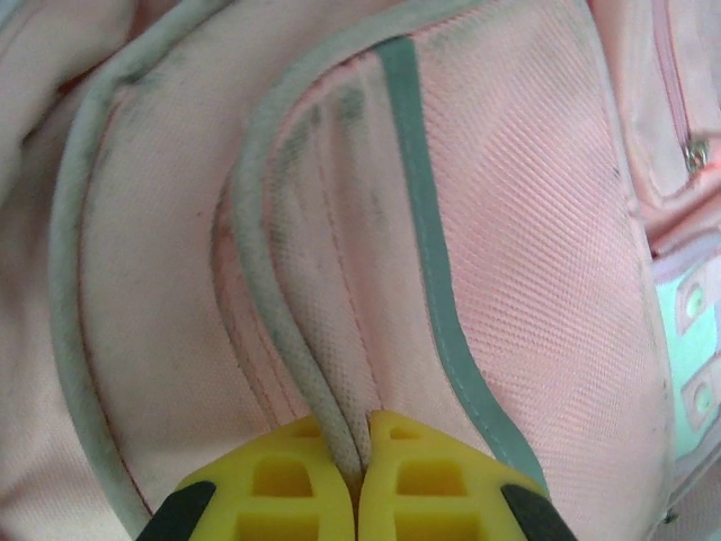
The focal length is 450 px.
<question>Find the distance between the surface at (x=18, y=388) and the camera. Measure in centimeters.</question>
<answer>about 9.2cm</answer>
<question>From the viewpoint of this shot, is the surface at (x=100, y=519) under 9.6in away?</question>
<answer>yes</answer>
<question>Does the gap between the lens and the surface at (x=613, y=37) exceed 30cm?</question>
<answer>no</answer>
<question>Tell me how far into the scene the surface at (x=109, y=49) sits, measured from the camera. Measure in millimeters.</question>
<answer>about 89mm</answer>
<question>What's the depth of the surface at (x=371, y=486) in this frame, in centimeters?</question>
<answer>about 6.4cm</answer>
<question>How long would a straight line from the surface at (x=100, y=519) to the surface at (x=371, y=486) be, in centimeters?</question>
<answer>about 7.6cm</answer>
